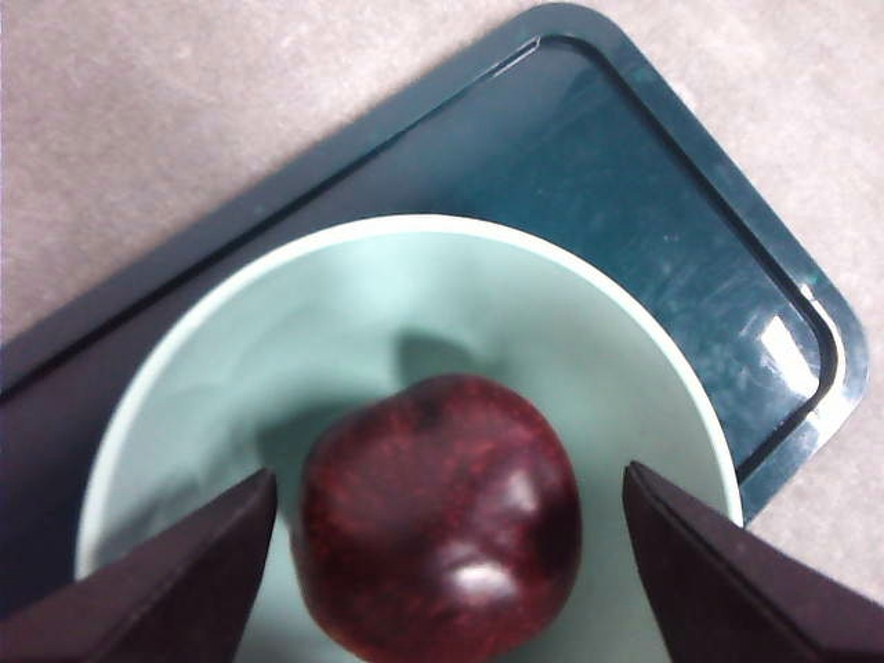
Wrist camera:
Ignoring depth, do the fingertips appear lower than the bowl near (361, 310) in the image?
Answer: Yes.
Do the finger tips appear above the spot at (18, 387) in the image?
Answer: No.
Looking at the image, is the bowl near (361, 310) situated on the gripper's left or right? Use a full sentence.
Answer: Horizontally, the bowl near (361, 310) is offset from the gripper to the left.
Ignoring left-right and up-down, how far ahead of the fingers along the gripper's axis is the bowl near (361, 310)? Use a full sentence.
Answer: Ignoring sideways offset, the bowl near (361, 310) is ahead of the fingertips along the tool axis by 38 mm.
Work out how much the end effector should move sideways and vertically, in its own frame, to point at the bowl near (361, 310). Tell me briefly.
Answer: Shift 23 mm to the left and 23 mm up.
